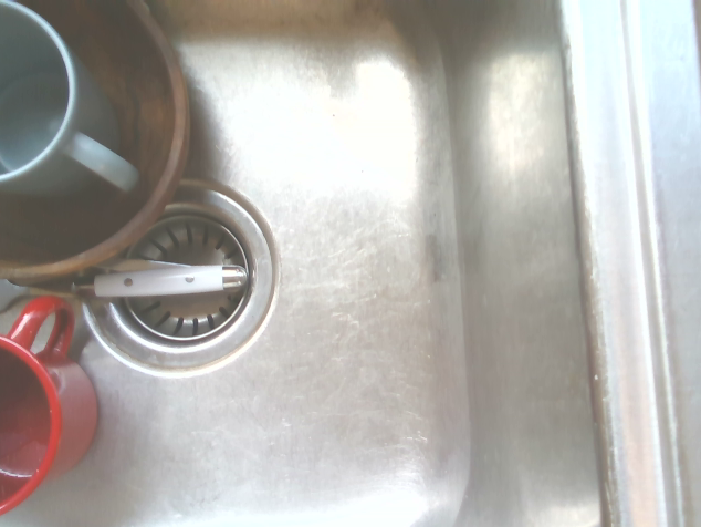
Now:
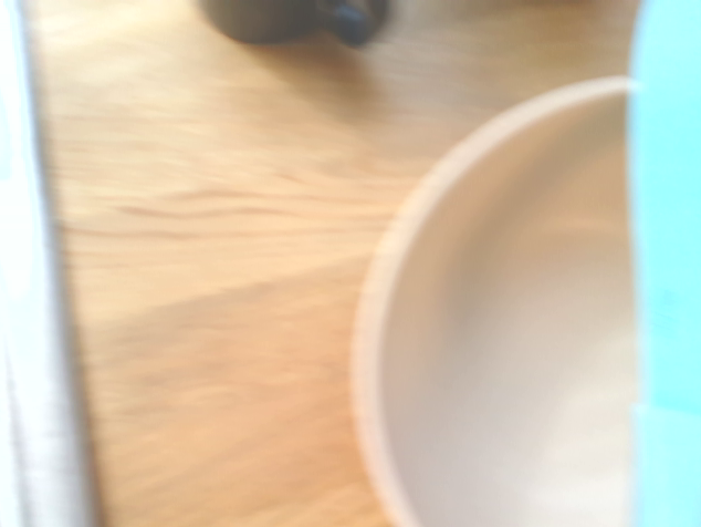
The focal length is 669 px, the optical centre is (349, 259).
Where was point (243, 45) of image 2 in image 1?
out of view
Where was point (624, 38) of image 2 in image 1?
out of view
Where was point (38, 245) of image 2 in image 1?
out of view
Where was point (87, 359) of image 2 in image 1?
out of view
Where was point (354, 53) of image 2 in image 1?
out of view
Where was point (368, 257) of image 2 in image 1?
out of view
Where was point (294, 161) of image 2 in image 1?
out of view
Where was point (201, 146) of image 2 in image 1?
out of view
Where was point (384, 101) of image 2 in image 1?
out of view
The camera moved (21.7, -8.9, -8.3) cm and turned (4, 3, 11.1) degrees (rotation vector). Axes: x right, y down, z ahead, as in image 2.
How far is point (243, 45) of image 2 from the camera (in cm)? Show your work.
Match in image 1: out of view, so can't triangulate
Depth by eye: about 31.2 cm
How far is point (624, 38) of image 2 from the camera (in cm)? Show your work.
Match in image 1: out of view, so can't triangulate
Depth by eye: about 31.5 cm
